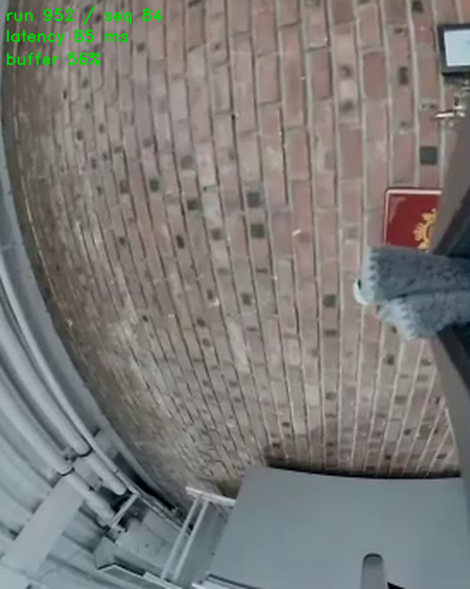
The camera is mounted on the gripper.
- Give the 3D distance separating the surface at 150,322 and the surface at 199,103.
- About 73.9 cm apart.
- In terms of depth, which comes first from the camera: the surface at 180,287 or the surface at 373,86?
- The surface at 373,86, it seems.
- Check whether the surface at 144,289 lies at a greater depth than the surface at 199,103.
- yes
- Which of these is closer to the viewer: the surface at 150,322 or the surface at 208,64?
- Closer: the surface at 208,64
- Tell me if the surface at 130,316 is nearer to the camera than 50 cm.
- no
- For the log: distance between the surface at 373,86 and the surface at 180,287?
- I get 76.2 cm.
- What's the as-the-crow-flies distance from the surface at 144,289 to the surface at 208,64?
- About 71.1 cm, straight-line.
